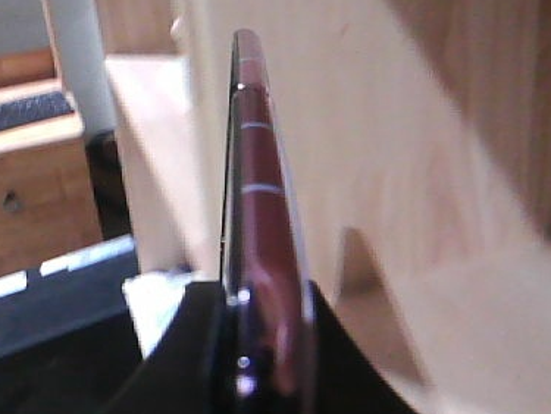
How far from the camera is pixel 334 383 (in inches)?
3.40

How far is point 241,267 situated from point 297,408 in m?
0.024

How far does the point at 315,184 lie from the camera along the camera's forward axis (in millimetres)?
405

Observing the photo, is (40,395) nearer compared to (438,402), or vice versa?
(438,402)

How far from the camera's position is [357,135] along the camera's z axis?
1.319 ft

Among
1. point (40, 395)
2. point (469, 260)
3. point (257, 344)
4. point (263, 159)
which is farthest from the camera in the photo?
point (40, 395)

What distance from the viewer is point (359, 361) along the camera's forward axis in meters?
0.091

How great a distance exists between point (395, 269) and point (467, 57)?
13.2cm

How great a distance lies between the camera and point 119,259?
1431 mm

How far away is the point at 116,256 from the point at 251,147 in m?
1.360

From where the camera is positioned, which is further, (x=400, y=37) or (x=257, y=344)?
(x=400, y=37)

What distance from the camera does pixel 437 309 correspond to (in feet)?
1.401

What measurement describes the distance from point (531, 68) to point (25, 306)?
3.601 feet

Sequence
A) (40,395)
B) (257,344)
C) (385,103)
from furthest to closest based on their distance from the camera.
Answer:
1. (40,395)
2. (385,103)
3. (257,344)

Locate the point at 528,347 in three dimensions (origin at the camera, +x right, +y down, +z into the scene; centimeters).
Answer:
(13.0, 7.2, 38.9)

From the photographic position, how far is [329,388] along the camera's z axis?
0.085 meters

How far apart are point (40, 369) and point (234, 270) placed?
123.4 centimetres

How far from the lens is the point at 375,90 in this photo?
396mm

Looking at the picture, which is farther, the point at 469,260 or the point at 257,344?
the point at 469,260

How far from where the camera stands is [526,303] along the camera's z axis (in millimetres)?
422

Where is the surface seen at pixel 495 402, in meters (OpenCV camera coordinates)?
(0.104, 0.092, 0.356)

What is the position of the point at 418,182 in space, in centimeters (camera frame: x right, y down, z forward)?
(8.4, -1.4, 43.0)

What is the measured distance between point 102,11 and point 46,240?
958 mm
